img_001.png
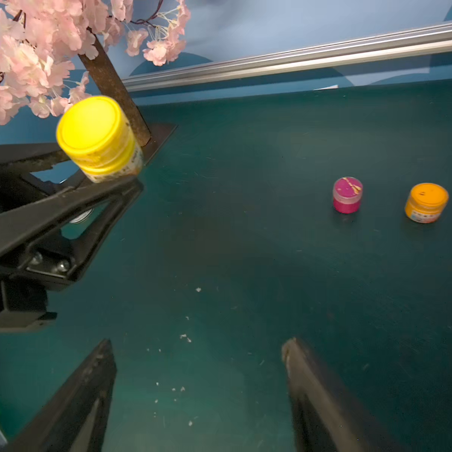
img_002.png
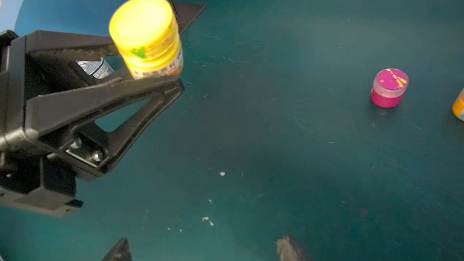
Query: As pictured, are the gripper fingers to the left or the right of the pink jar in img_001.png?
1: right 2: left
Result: 2
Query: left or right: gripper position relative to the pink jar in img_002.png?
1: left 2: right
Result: 1
